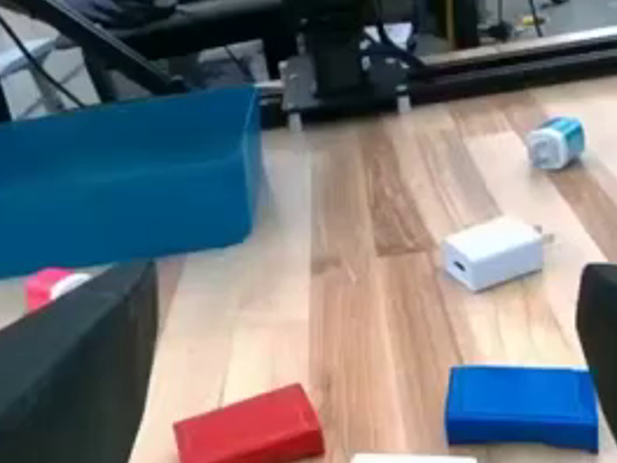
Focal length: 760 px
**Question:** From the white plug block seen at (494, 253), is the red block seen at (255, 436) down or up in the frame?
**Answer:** down

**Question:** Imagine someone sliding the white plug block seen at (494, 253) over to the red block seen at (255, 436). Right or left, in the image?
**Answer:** left

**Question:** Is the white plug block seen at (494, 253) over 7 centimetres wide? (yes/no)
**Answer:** no

